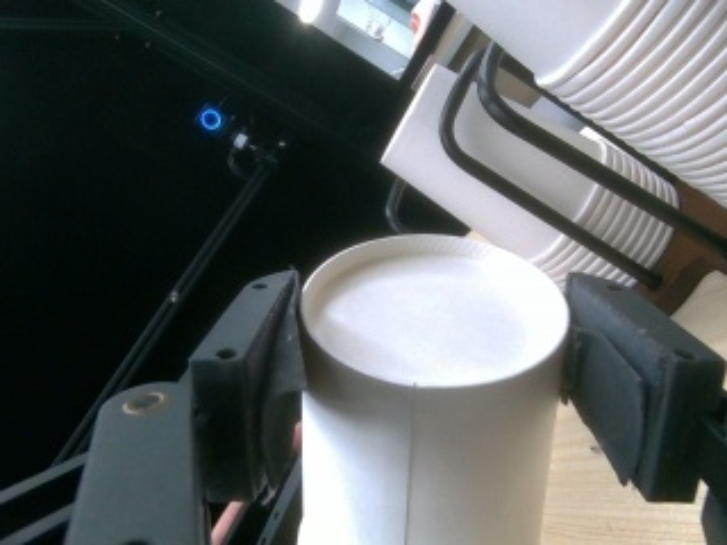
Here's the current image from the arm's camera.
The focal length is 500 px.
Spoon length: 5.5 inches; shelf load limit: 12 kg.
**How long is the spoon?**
5.5 inches

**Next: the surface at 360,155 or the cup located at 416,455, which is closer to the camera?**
the cup located at 416,455

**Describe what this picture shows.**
A black two-fingered gripper is around an upside-down white paper cup, with stacks of white cups in a black wire rack to the right and a dark area with a glowing blue ring to the left.

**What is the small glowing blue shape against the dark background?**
A ring-shaped light

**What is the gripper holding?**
A white paper cup, upside down

